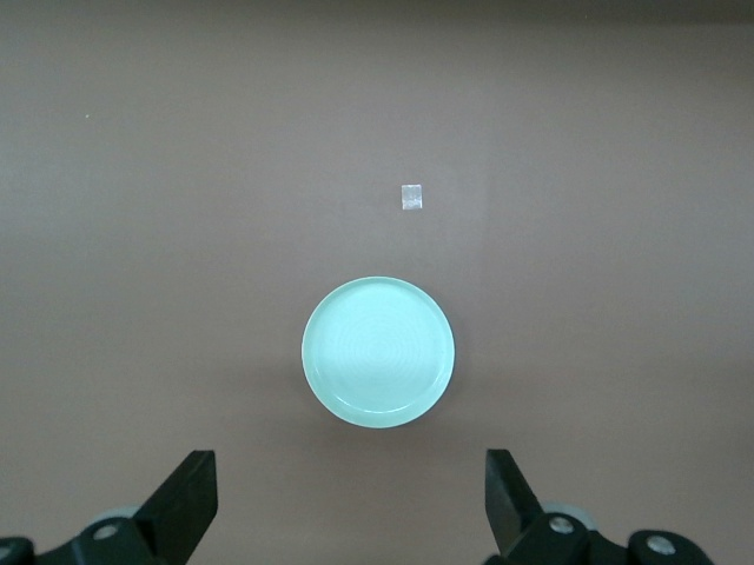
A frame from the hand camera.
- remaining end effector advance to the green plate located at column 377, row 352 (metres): 0.398
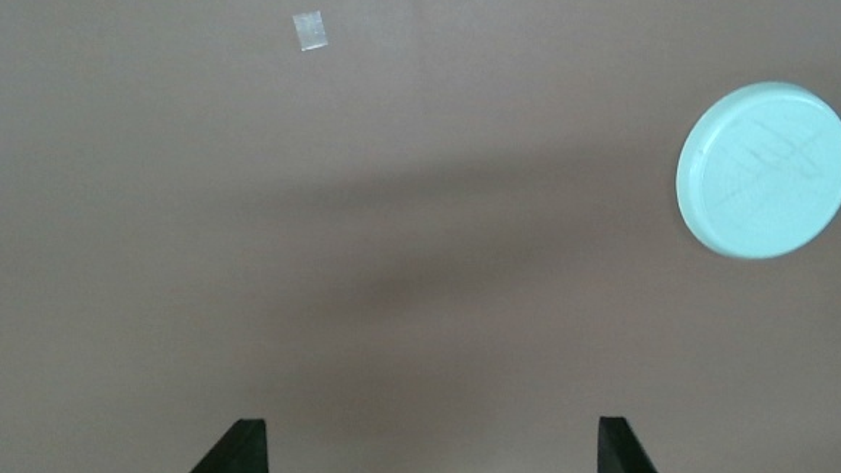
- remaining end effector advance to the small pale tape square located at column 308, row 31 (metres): 0.353
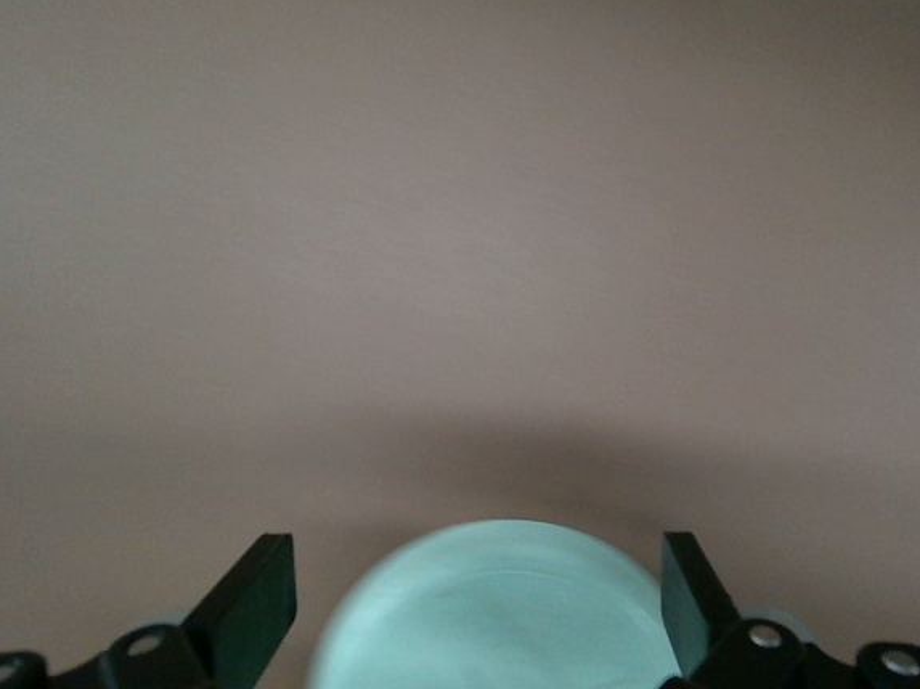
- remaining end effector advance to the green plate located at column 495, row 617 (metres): 0.109
